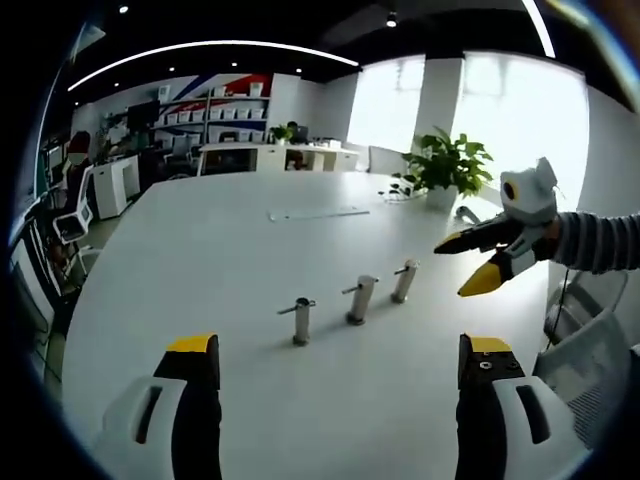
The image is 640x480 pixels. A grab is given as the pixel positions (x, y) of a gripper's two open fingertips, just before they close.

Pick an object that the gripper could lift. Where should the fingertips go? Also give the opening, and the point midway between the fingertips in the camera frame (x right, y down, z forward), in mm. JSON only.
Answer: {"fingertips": [[397, 268], [413, 294]], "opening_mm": 60, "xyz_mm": [104, 52, 291]}

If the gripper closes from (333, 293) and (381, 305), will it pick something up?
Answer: Yes

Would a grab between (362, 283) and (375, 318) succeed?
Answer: Yes

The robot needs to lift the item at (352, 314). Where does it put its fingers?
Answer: [[337, 303], [382, 294]]

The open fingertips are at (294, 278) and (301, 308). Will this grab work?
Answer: No

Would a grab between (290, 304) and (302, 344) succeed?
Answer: Yes

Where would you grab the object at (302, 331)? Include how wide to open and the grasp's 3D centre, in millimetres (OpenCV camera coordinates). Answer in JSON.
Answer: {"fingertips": [[269, 324], [321, 320]], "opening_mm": 54, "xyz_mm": [-38, 80, 203]}

